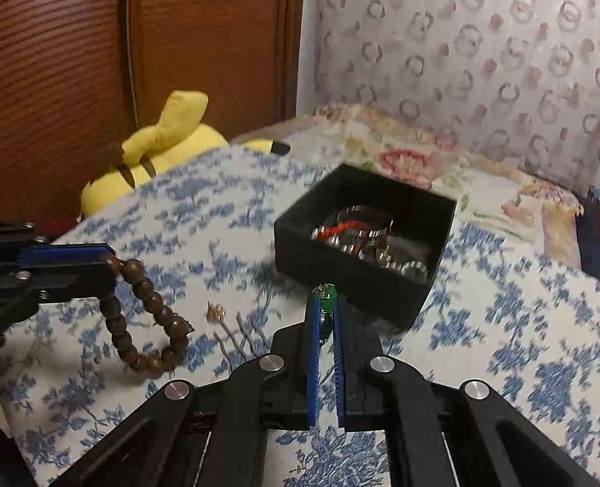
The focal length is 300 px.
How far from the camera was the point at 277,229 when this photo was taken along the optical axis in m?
0.24

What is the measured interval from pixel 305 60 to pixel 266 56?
1110mm

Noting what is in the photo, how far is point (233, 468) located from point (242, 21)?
1.23 meters

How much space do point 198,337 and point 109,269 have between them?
0.369 feet

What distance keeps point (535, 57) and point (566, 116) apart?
421mm

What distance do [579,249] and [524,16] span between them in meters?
1.48

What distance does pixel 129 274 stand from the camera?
0.14 metres

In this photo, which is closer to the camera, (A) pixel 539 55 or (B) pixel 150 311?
(B) pixel 150 311

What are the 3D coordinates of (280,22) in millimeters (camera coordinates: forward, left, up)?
(1045, 105, 939)

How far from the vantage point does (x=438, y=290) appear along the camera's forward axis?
25.7cm

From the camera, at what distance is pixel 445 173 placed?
1.03 meters

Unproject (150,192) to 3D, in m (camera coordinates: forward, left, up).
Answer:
(0.374, 0.204, 0.067)

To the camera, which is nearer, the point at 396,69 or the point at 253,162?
the point at 253,162

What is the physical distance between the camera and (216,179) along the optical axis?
39.8 centimetres

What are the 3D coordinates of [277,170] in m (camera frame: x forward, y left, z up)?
(0.415, 0.033, 0.101)

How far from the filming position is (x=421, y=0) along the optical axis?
135.3cm

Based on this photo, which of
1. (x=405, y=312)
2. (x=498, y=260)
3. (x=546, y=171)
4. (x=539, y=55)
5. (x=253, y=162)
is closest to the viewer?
(x=405, y=312)

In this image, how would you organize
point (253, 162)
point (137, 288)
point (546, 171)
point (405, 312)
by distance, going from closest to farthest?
point (137, 288) → point (405, 312) → point (253, 162) → point (546, 171)

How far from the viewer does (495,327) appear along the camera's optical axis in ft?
0.73

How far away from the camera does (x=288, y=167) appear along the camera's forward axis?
0.42 meters

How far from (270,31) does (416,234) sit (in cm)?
116.8

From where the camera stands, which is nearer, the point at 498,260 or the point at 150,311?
the point at 150,311

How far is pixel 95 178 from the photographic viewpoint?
542 mm
